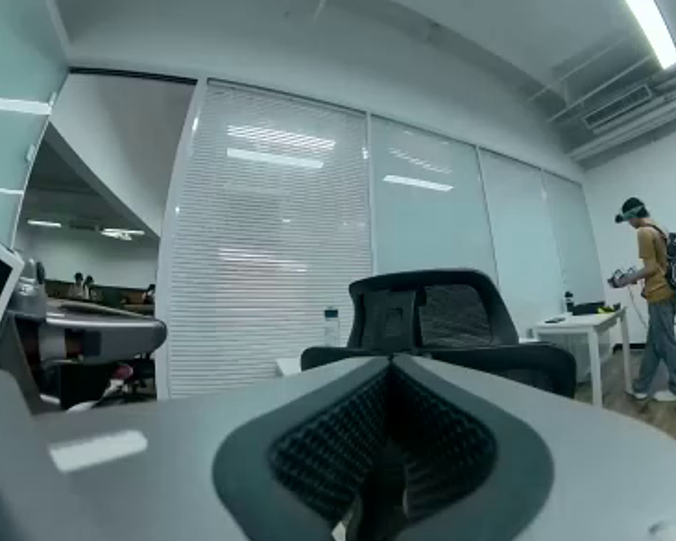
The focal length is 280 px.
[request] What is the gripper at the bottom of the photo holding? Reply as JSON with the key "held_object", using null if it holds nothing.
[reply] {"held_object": null}
[request] How far is the spot at pixel <416, 252> away from the chair near <431, 312>?
[reply] about 4 feet
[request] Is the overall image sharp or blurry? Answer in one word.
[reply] Blurry
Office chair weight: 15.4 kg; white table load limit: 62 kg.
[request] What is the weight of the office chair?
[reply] 15.4 kg
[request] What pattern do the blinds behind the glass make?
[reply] The blinds make a pattern of thin horizontal lines.
[request] Depth reading at the spot at pixel <183, 176>?
[reply] about 5 feet
